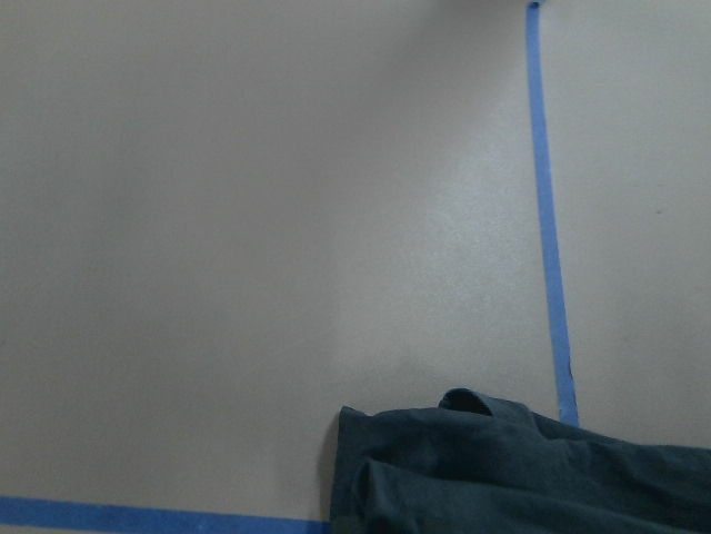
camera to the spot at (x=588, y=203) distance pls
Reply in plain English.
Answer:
I'd say 310 mm.
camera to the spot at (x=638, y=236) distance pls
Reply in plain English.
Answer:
I'd say 306 mm.
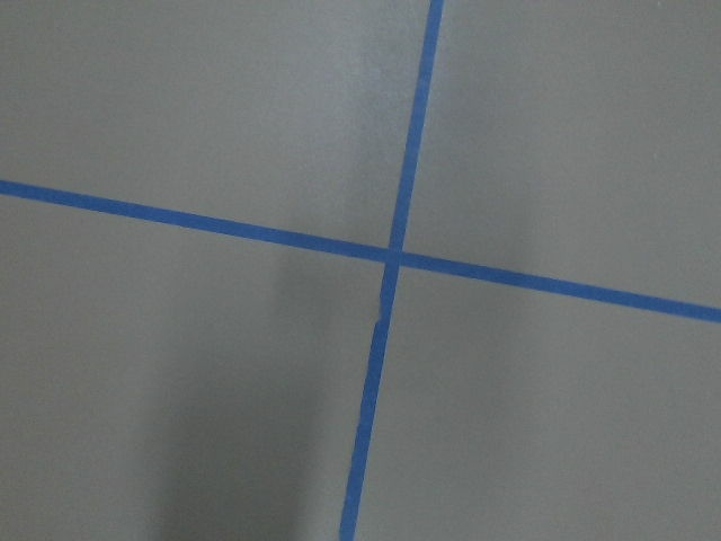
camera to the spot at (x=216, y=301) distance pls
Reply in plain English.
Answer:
I'd say 353 mm.
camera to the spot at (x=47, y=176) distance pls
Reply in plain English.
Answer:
I'd say 364 mm.
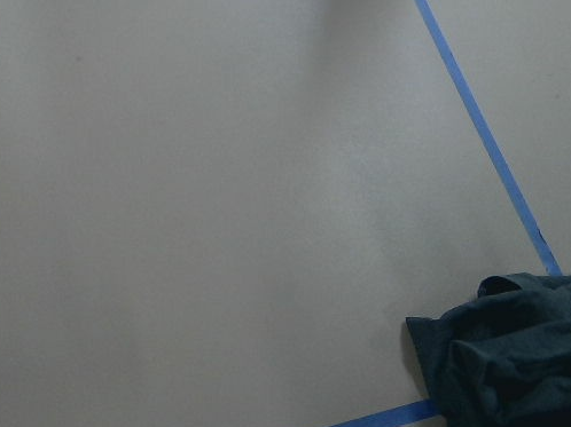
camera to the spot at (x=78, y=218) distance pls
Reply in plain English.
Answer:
I'd say 331 mm.
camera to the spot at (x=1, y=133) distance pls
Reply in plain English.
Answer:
I'd say 345 mm.
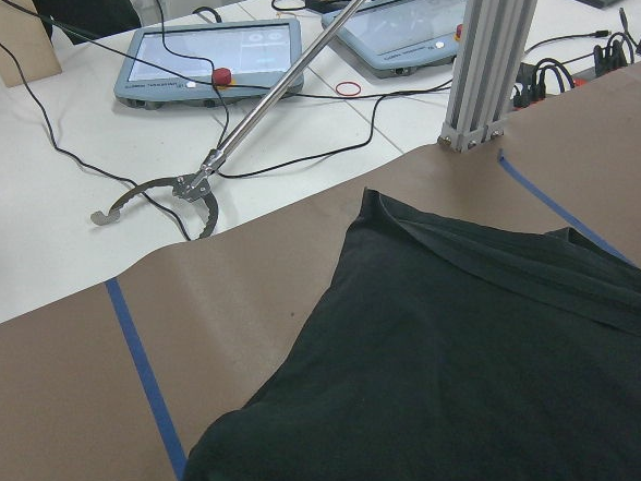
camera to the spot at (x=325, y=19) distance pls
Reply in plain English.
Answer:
I'd say 930 mm.
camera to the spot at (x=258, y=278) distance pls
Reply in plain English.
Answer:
I'd say 443 mm.
